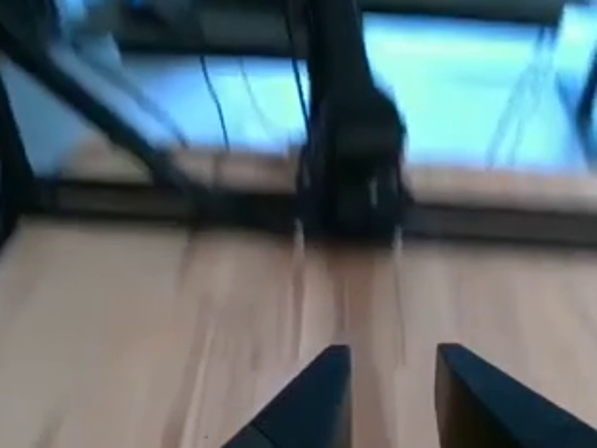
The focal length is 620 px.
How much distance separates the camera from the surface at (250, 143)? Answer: 84.5 cm.
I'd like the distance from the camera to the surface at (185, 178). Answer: 67.5 cm.
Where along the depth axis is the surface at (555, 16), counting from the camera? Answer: 93.2 cm.
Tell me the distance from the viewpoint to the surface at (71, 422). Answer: 51.1 cm.
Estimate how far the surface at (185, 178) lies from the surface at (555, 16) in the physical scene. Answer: 63.3 cm.
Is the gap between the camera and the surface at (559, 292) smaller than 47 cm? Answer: Nope.
